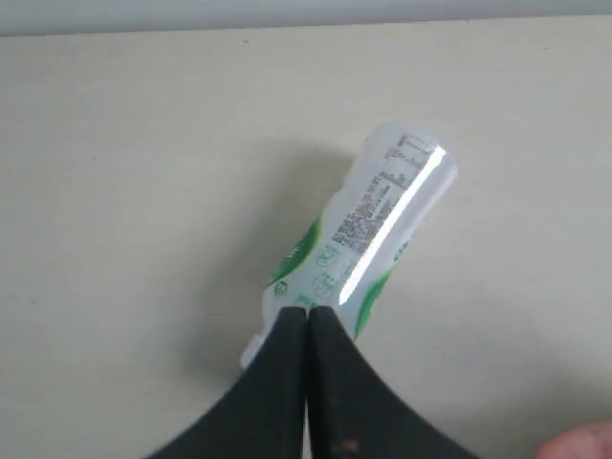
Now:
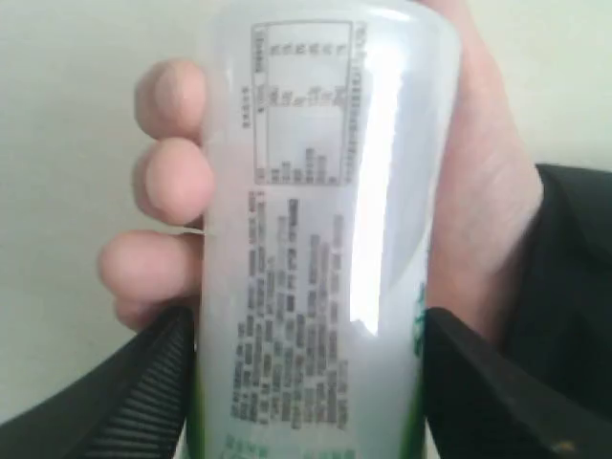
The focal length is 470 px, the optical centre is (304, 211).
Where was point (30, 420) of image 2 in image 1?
on the gripper
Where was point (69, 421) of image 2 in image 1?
on the gripper
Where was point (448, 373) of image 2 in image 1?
on the gripper
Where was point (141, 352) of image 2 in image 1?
on the gripper
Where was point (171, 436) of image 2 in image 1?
on the gripper
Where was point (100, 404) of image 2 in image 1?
on the gripper
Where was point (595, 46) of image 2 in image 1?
out of view
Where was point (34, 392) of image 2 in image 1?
out of view
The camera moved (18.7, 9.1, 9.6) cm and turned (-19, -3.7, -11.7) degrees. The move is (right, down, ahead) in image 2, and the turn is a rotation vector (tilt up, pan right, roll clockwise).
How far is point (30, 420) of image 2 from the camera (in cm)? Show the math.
Match in image 1: it moves with the camera, so can't triangulate
Estimated depth: about 7.0 cm
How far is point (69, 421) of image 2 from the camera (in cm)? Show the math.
Match in image 1: it moves with the camera, so can't triangulate
Estimated depth: about 7.0 cm
